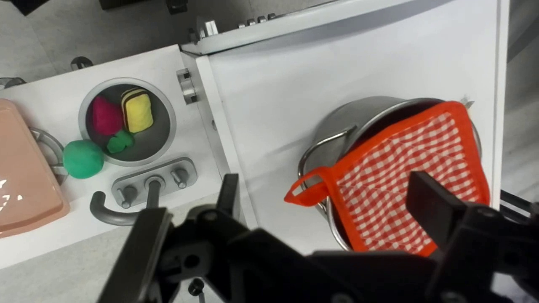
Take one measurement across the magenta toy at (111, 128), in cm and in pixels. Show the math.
True size ≈ 11.0 cm
Edges: (98, 95), (120, 151)
Size in the image = √((120 − 98)² + (151 − 95)²) = 60 px
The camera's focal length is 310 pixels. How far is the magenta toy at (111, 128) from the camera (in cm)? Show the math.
Distance from the camera = focal length × true size / size in the image = 310 × 11.0 / 60 = 56.8 cm
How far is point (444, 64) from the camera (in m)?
0.254
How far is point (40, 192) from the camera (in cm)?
53.6
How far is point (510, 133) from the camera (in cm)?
143.7
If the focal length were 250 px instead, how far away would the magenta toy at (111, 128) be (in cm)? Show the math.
Distance from the camera = focal length × true size / size in the image = 250 × 11.0 / 60 = 45.8 cm
